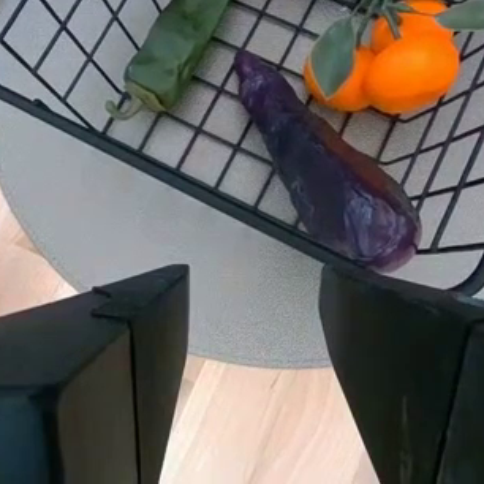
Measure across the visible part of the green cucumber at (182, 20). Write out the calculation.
Real span ≈ 3.3 cm
Edge pixels: (164, 10), (212, 37)
Apparent span = √((212 - 164)² + (37 - 10)²) = 55 px
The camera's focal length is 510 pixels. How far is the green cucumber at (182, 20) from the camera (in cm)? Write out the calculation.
Depth = focal length · real span / apparent span = 510 · 3.3 / 55 = 30.6 cm
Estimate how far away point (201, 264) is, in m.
0.296
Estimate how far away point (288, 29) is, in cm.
33.2
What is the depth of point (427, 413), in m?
0.066
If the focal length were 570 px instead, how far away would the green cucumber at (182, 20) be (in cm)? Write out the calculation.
Depth = focal length · real span / apparent span = 570 · 3.3 / 55 = 34.2 cm
